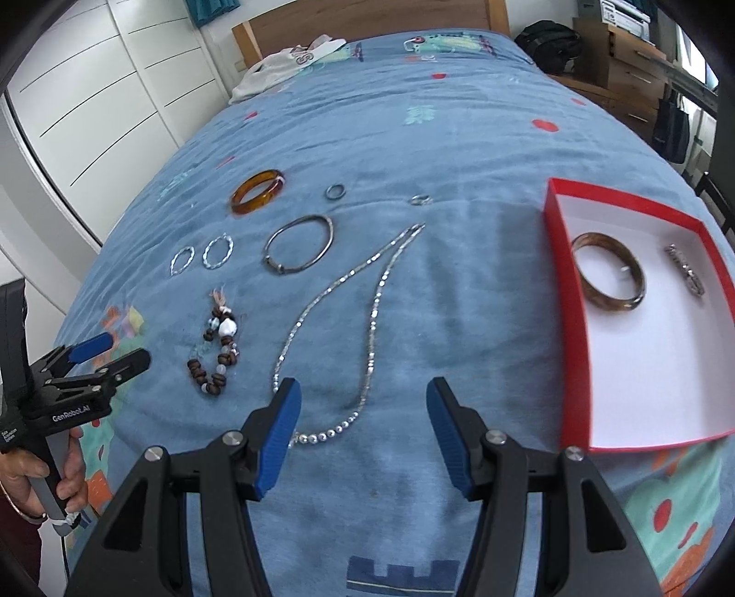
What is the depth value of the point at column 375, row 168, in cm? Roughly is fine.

It's about 28 centimetres away.

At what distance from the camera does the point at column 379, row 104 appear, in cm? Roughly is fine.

It's about 42 centimetres away.

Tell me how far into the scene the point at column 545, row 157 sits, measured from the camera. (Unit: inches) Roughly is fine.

10 inches from the camera.

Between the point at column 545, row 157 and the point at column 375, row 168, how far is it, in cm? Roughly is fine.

20 centimetres or so.

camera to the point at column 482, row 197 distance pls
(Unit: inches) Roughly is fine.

That's 9 inches.

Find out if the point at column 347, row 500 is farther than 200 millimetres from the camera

no

